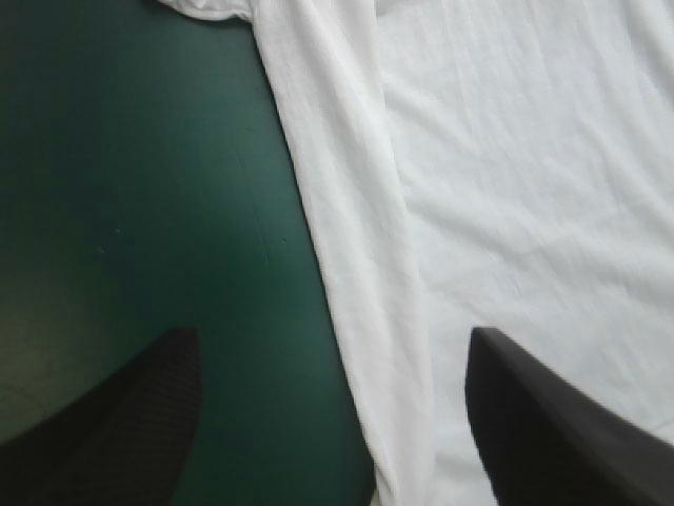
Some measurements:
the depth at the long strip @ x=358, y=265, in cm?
29.6 cm.
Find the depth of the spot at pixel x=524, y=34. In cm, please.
31.4 cm.
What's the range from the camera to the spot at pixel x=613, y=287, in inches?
12.9 in.
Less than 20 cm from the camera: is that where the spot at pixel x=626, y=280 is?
No.
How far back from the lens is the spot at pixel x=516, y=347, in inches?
4.1 in.
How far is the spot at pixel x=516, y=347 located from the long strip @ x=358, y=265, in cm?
19.2 cm.
